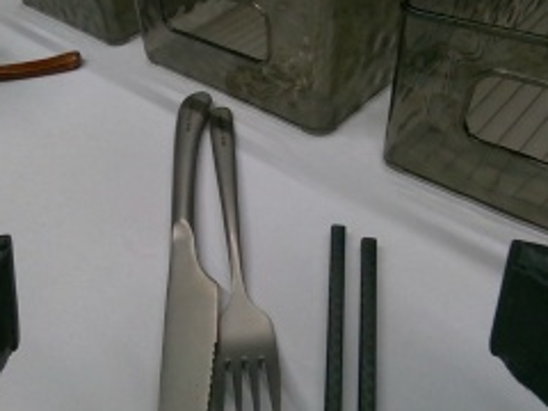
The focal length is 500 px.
Could you estimate how far the fork @ <243, 327> is from the camera in m?
Answer: 0.182 metres.
Let me check the distance from the knife @ <188, 341> to the fork @ <243, 327>. Report lengths in m.
Answer: 0.021 metres.
How far back from the lens is pixel <268, 272> in m?
Answer: 0.202 metres.
If I drew a straight line from pixel <339, 14> to the black chopsticks @ <368, 352>, how long would it be in m?
Answer: 0.140 metres.
For this photo, is the black chopsticks @ <368, 352> or pixel <339, 14> closer to the camera?
Answer: The black chopsticks @ <368, 352>.
Looking at this photo, what's the depth of pixel <37, 76> in m?
Answer: 0.326 metres.
Could you estimate how far the knife @ <188, 341> is from the camera in m?
Answer: 0.174 metres.
For this image, is pixel <101, 368> less than 0.3 metres away from the camera? Write 1 for yes and 0 for no.
Answer: 1
